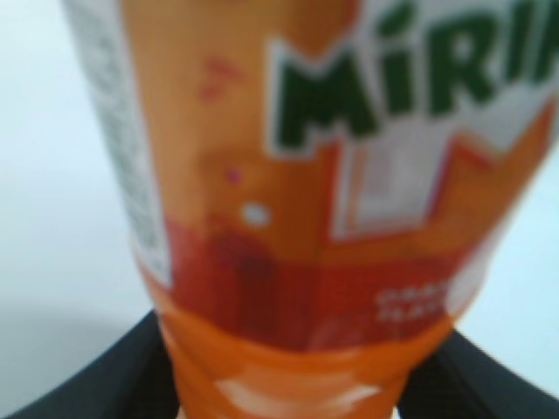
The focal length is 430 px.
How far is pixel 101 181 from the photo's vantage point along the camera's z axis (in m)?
0.221

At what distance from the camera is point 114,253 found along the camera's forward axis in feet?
0.613

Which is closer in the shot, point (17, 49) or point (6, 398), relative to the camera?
point (6, 398)

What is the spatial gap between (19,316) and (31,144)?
11.5 cm

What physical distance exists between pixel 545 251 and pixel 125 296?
183 millimetres

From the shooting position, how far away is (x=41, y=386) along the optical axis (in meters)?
0.146

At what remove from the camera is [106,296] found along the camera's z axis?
171mm

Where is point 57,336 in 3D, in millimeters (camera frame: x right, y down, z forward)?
(-81, 51, 158)

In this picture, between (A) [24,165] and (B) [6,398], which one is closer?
(B) [6,398]

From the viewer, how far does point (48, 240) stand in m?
0.192

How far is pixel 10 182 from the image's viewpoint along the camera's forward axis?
0.718ft

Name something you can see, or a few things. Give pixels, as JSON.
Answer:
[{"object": "bottle", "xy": [306, 218]}]

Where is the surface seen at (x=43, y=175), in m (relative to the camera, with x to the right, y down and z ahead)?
(-0.121, -0.010, 0.223)

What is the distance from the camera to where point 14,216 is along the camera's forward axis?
202 millimetres

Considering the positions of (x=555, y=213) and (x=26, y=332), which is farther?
(x=555, y=213)

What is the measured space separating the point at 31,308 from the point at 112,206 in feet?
0.191

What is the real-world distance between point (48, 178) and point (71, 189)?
0.016m

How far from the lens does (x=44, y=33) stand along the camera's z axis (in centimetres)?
34.4
